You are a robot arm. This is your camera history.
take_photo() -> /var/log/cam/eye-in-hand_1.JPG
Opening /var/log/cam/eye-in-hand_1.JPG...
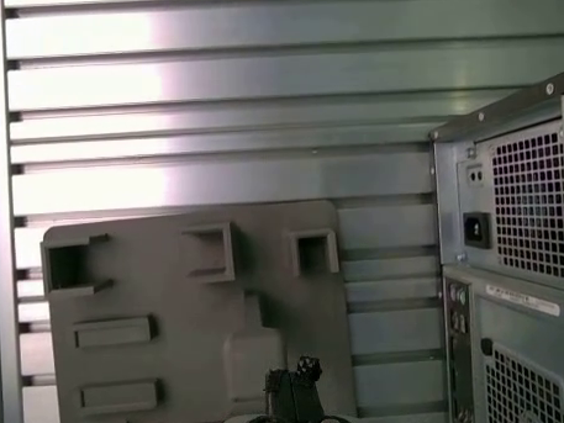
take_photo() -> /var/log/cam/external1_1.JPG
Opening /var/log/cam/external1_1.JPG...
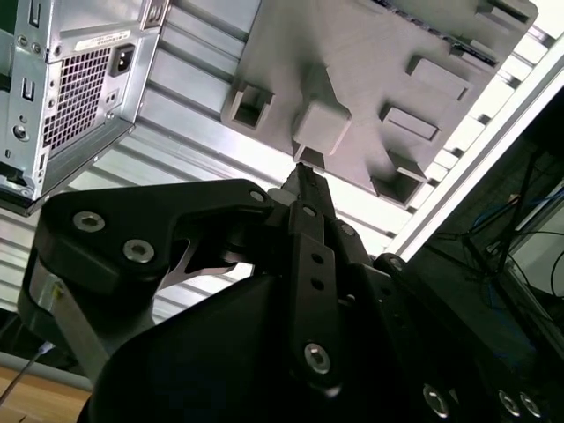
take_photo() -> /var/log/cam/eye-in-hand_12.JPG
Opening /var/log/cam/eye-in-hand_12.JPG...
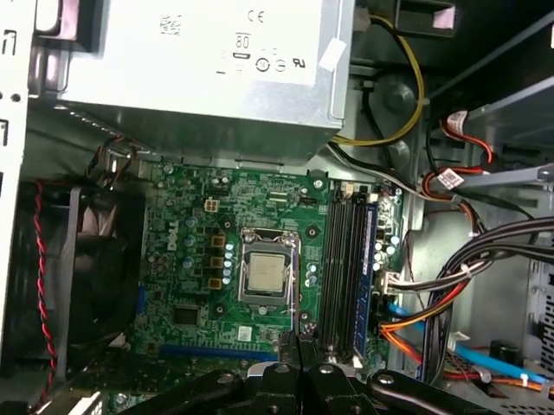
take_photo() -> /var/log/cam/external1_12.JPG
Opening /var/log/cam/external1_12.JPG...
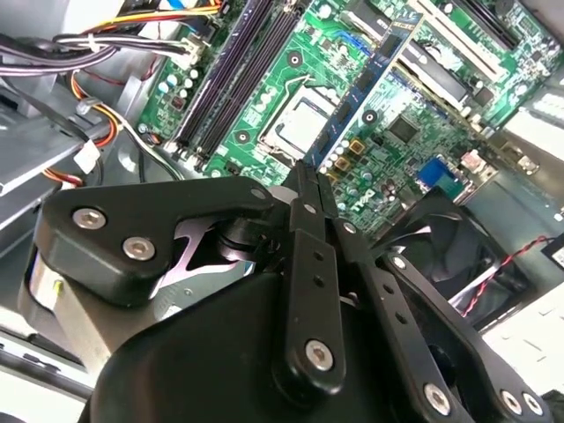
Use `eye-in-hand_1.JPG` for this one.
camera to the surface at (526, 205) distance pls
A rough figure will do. About 278 mm.
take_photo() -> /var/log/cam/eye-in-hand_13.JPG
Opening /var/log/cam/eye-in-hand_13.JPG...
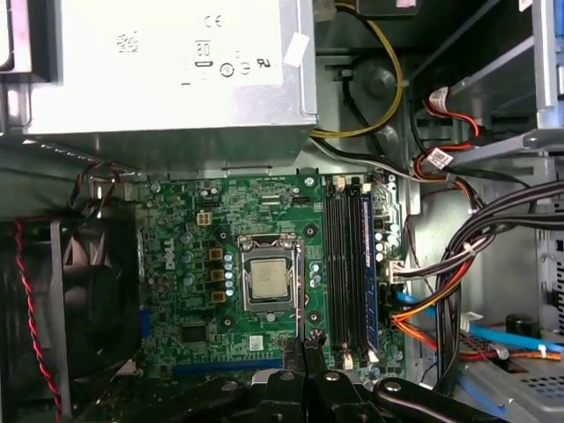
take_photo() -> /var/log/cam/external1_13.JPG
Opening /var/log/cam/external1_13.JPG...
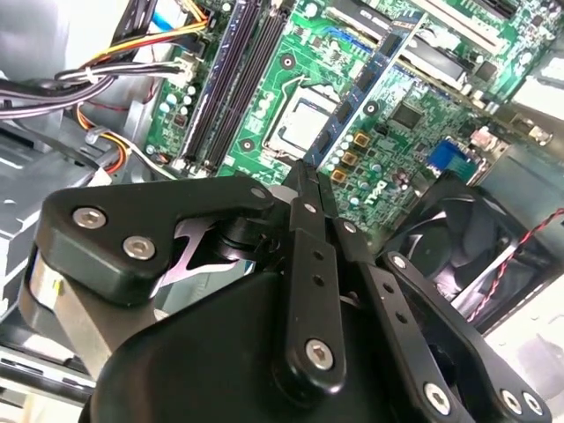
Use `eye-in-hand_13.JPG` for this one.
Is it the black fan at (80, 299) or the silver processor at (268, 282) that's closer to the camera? The black fan.
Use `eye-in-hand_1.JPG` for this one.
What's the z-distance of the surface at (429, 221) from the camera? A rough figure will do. About 377 mm.
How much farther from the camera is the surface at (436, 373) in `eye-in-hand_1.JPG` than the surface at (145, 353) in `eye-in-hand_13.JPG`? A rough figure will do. 79 mm.
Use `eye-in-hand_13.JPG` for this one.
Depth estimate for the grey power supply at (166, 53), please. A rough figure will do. About 157 mm.
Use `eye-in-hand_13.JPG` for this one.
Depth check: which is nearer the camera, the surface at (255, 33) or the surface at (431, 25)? The surface at (255, 33).
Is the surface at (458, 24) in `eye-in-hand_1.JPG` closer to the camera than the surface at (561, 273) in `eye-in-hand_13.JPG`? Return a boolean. False
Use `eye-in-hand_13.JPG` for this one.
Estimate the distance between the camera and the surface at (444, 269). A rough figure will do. About 258 mm.
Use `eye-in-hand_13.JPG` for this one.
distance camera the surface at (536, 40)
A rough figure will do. About 167 mm.
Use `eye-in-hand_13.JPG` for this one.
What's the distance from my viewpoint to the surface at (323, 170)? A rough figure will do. About 312 mm.
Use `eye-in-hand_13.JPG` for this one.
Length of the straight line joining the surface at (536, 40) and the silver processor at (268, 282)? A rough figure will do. About 234 mm.
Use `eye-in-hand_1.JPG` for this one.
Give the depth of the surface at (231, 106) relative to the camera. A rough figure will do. About 368 mm.
